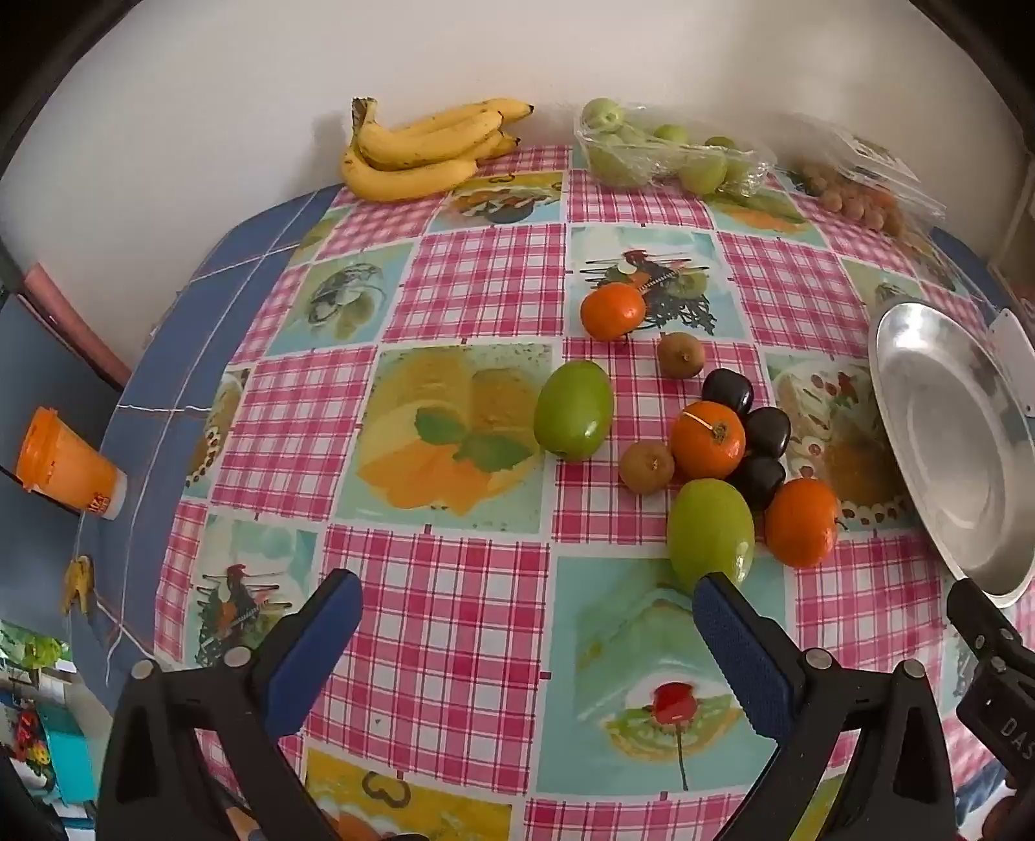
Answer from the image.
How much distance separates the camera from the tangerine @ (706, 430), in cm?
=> It's 16.1 centimetres away.
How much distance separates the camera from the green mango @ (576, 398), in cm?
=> It's 17.7 centimetres away.
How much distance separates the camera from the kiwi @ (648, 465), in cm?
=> It's 16.9 centimetres away.
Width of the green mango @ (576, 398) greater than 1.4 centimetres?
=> Yep.
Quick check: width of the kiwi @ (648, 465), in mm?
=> Something like 25 millimetres.
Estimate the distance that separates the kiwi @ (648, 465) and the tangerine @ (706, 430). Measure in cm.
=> Close to 3.0 centimetres.
